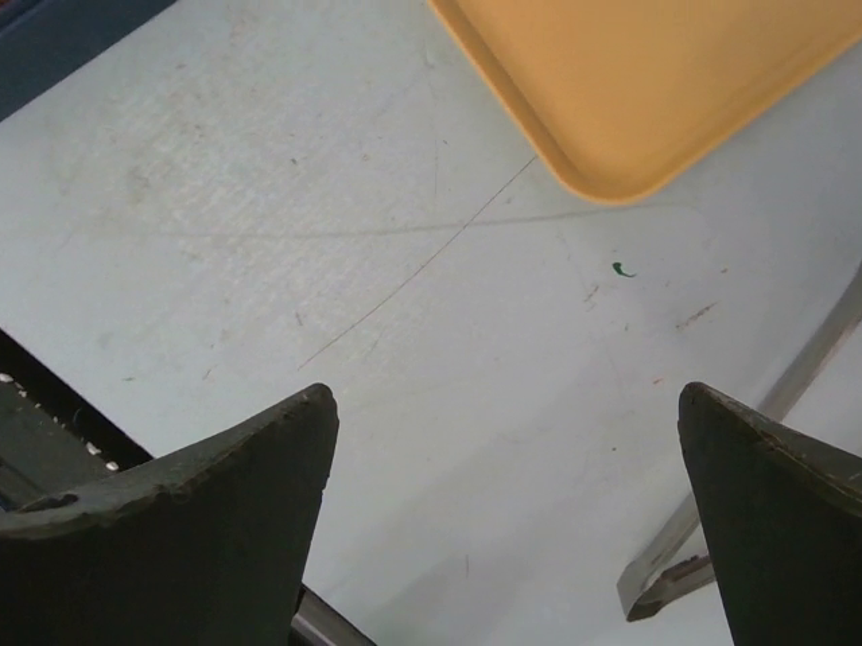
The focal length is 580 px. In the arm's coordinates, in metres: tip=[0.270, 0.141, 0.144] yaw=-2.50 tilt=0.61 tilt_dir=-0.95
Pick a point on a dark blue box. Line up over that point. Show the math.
Dark blue box: at (39, 37)
Going straight down, the gripper lands at: (503, 283)
Gap right in the image ~ -0.169 m
Gap up in the image ~ 0.104 m
Image right, in the arm's axes = (cos(yaw), sin(yaw)) = (cos(-2.50), sin(-2.50)) = (-0.801, -0.598)
Image up, in the arm's axes = (-sin(yaw), cos(yaw)) = (0.598, -0.801)
Move = gap right * image right + gap up * image up = -0.169 * (-0.801, -0.598) + 0.104 * (0.598, -0.801) = (0.198, 0.018) m
Target = tip + move = (0.270, 0.141) + (0.198, 0.018) = (0.468, 0.159) m
Length of the move = sqrt(0.198**2 + 0.018**2) = 0.199 m
Lined up already (within 0.02 m)? 0.199 >= 0.02, so no
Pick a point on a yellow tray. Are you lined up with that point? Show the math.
Yellow tray: at (631, 80)
Going straight down, the gripper lands at: (503, 283)
Gap right in the image ~ 0.057 m
Gap up in the image ~ 0.092 m
Image right, in the arm's axes = (cos(yaw), sin(yaw)) = (cos(-2.50), sin(-2.50)) = (-0.801, -0.598)
Image up, in the arm's axes = (-sin(yaw), cos(yaw)) = (0.598, -0.801)
Move = gap right * image right + gap up * image up = 0.057 * (-0.801, -0.598) + 0.092 * (0.598, -0.801) = (0.009, -0.108) m
Target = tip + move = (0.270, 0.141) + (0.009, -0.108) = (0.279, 0.033) m
Length of the move = sqrt(0.009**2 + (-0.108)**2) = 0.108 m
Lined up (within 0.02 m)? 0.108 >= 0.02, so no
